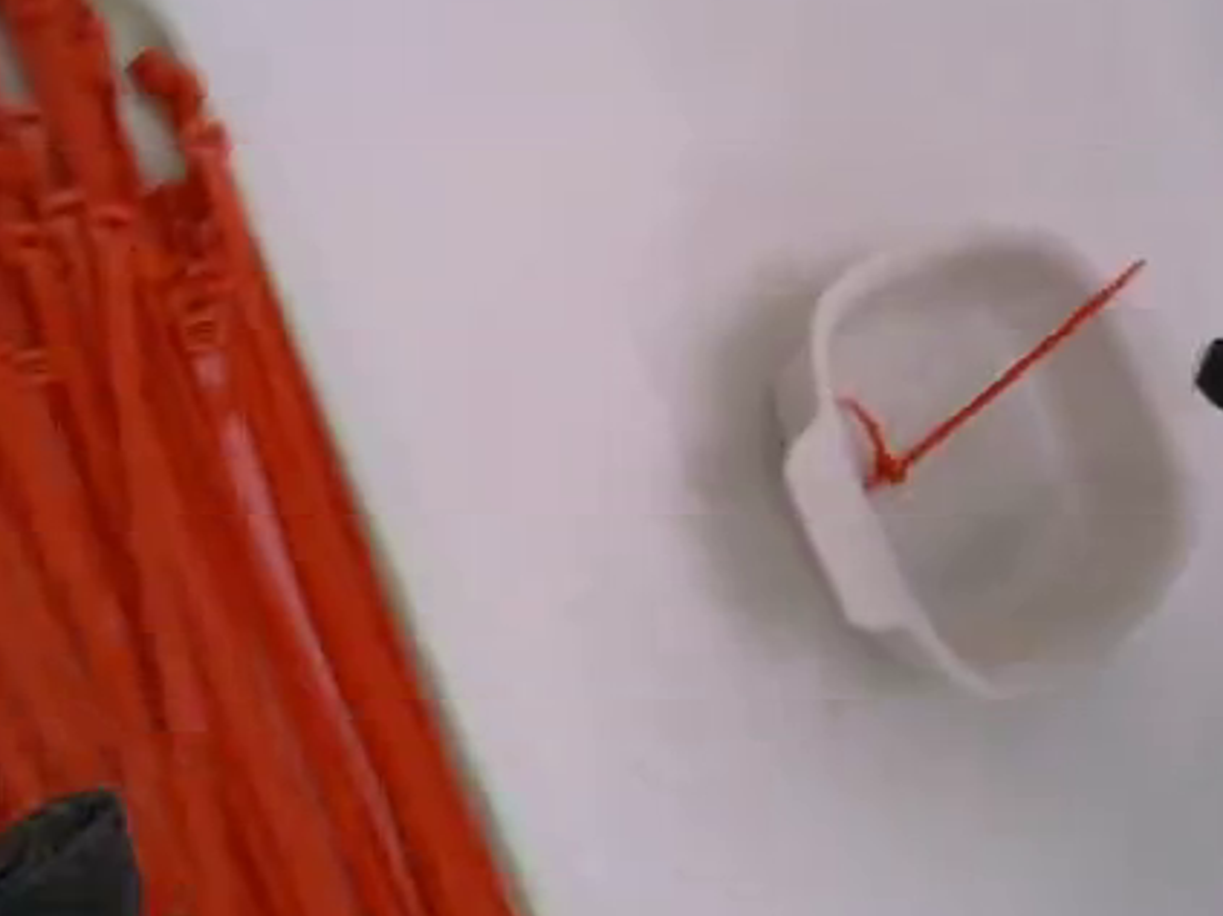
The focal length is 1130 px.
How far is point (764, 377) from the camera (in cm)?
37.2
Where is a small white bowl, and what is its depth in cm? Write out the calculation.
Position in the image: (1027, 544)
Endpoints: (932, 253), (1031, 690)
Apparent span = sqrt((1031 - 932)**2 + (690 - 253)**2) = 448 px
Actual span ~ 15.4 cm
Depth = focal length * actual span / apparent span = 1130 * 15.4 / 448 = 38.8 cm
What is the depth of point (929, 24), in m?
0.511
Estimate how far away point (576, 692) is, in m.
0.291
